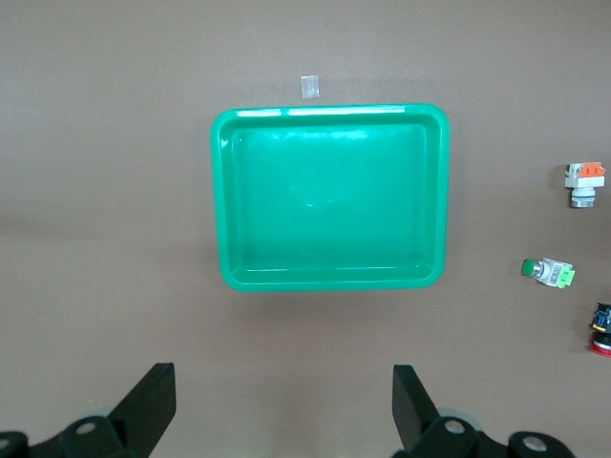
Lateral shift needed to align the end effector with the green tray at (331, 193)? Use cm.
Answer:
right 4.5 centimetres
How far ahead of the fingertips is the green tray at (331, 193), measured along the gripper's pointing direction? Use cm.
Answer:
40.2 centimetres
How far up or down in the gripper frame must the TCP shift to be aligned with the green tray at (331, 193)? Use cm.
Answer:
up 8.7 centimetres
